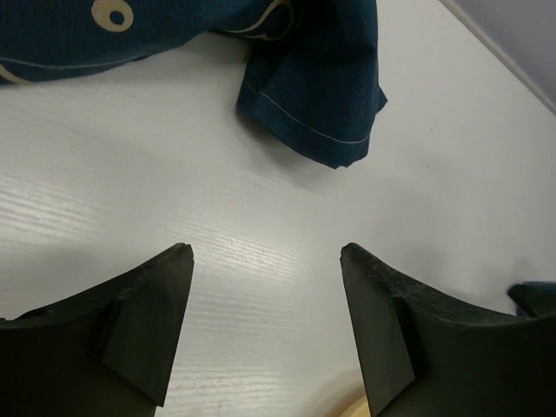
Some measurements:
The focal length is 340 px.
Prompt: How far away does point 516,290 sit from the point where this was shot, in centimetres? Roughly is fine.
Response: 49

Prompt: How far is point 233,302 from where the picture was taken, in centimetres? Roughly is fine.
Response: 25

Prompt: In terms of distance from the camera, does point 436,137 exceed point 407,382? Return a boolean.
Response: True

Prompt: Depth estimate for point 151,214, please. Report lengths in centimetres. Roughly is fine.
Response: 23

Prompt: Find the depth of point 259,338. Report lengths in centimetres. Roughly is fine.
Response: 26

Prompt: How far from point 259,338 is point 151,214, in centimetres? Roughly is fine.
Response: 12

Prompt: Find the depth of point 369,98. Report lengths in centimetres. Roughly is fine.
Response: 22

